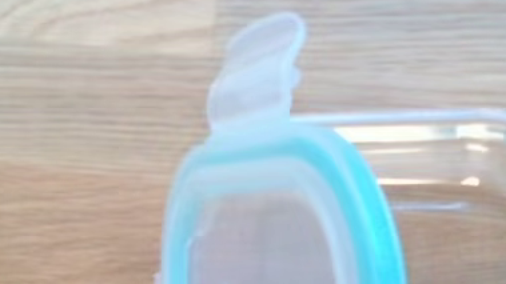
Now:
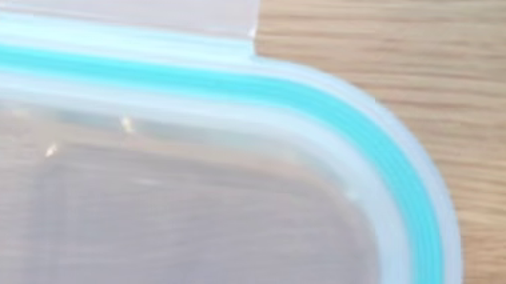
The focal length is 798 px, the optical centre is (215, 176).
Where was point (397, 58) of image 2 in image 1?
out of view
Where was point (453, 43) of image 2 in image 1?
out of view
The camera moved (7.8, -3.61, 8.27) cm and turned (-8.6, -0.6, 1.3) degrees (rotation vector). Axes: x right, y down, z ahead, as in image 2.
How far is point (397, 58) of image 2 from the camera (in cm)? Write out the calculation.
Same point in image 1: out of view, so can't triangulate
Depth by eye ~ 19.5 cm
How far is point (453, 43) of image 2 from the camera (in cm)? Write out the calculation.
Same point in image 1: out of view, so can't triangulate
Depth by eye ~ 19.2 cm
